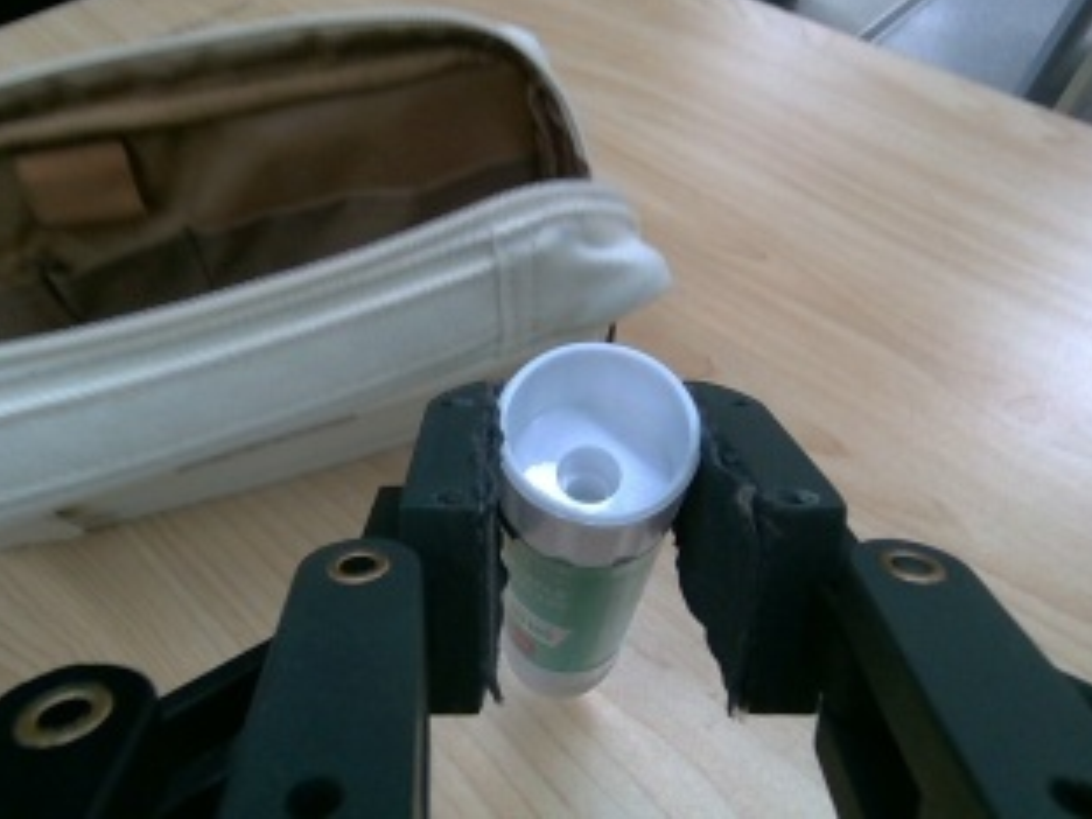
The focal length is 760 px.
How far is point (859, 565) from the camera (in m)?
0.07
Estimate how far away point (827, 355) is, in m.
0.27
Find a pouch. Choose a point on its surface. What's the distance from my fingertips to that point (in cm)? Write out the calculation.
Where the fingertips would meet: pixel (587, 442), depth ≈ 11.2 cm
Pouch: pixel (159, 257), depth ≈ 21.2 cm
Ahead = object depth − fingertip depth = 21.2 − 11.2 = 10.0 cm
Right of the fingertips ≈ -11.1 cm
Down from the fingertips ≈ -4.6 cm
Distance = √(ahead² + right² + down²) = √(10.0² + (-11.1)² + (-4.6)²) = 15.6 cm
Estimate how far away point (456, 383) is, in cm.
17.2
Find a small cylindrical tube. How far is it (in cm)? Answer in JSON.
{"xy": [596, 414], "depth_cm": 10.9}
